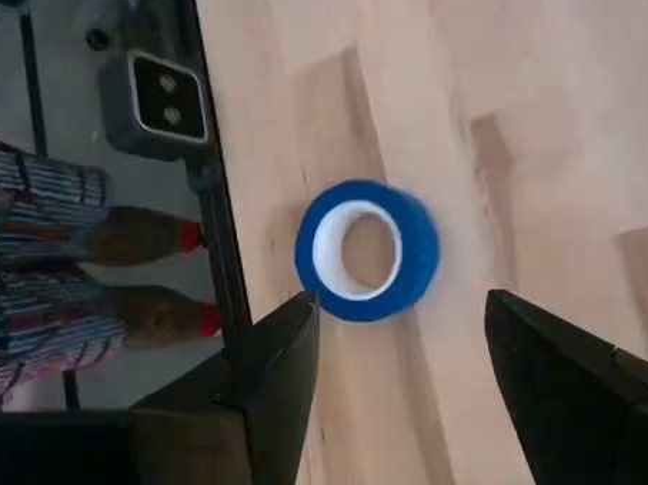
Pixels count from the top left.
Which way is the blue tape roll at (367, 251) from the fingertips, left or right, and how far? Answer: Left 1.0 cm
What forward distance along the approach axis separates the fingertips from the blue tape roll at (367, 251)? Answer: 11.5 cm
